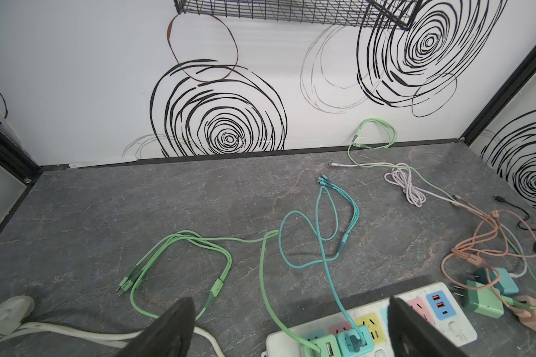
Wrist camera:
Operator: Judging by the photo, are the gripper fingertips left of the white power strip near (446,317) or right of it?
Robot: left
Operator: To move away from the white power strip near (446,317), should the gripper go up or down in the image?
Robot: up
